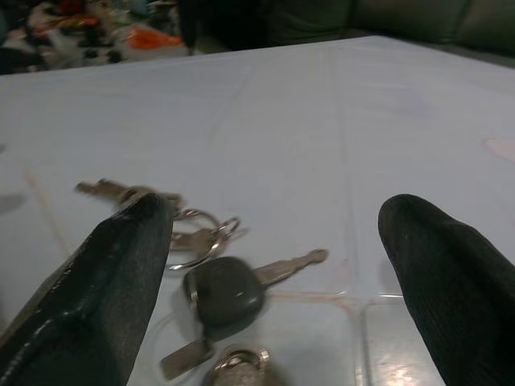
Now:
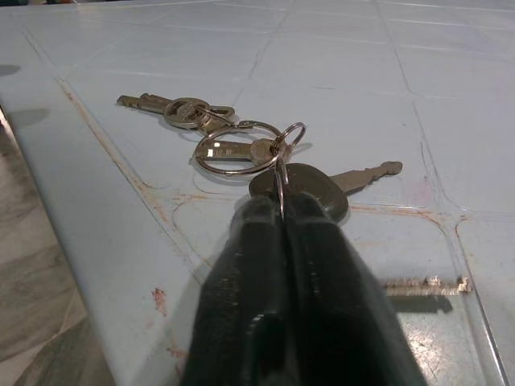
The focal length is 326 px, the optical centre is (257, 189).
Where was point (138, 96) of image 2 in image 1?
[96, 181]
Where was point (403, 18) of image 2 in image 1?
[358, 78]
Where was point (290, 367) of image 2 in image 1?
out of view
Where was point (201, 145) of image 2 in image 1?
hidden
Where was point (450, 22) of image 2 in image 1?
[401, 81]
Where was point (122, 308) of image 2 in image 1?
out of view
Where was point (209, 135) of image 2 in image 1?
hidden
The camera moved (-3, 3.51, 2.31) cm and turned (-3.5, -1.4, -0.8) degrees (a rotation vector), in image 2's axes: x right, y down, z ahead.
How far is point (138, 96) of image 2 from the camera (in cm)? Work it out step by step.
In image 1: (96, 181)
Lens distortion: small
Corrected for the turn = (96, 181) rotated by (3.5, 1.4, 0.8) degrees = (106, 159)
Disparity in y = 159 − 96 = 63 px
Pixels from centre = 159 − 189 = -30 px
Depth = (focal length × move down − pixels from centre × move ahead) ÷ disparity = (326 × 3.51 − (-30) × 2.31) ÷ 63 = (1144.26 − (-69.3)) ÷ 63 = 1213.56 ÷ 63 = 19.3 cm
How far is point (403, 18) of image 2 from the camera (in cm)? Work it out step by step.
In image 1: (358, 78)
Lens distortion: small
Corrected for the turn = (358, 78) rotated by (3.5, 1.4, 0.8) degrees = (371, 56)
Disparity in y = 56 − 18 = 38 px
Pixels from centre = 56 − 189 = -133 px
Depth = (focal length × move down − pixels from centre × move ahead) ÷ disparity = (326 × 3.51 − (-133) × 2.31) ÷ 38 = (1144.26 − (-307.23)) ÷ 38 = 1451.49 ÷ 38 = 38.2 cm
